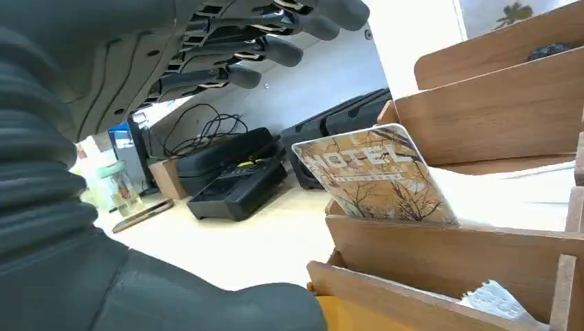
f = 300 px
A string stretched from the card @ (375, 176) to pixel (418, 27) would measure 11 in.
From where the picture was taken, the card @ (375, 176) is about 4 in away.
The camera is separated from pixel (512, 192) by 6 in.
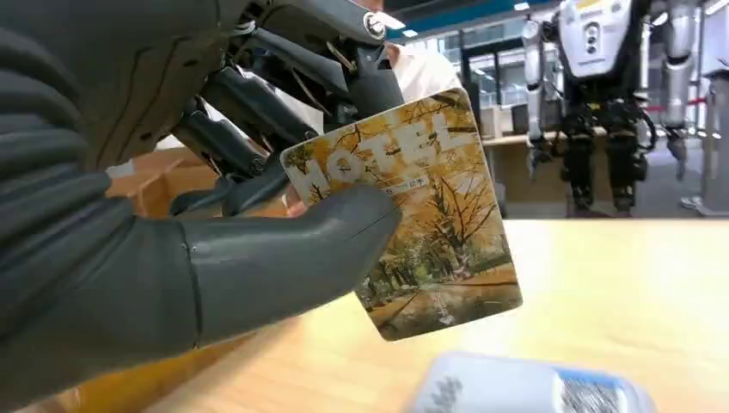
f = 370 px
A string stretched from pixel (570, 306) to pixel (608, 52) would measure 59 in.
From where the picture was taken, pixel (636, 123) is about 54 in away.
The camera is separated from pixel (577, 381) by 5 in.
